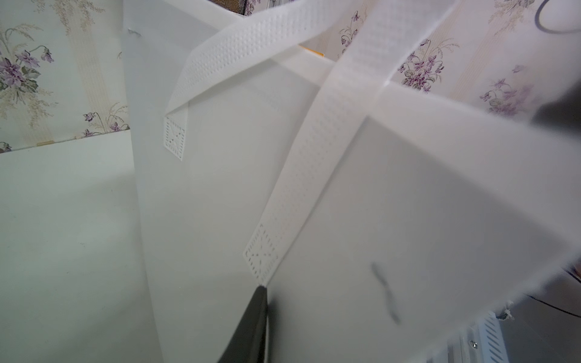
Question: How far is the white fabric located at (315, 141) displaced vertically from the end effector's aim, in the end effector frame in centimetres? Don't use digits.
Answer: Seven centimetres up

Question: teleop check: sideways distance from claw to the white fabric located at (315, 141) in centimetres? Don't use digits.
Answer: One centimetre right

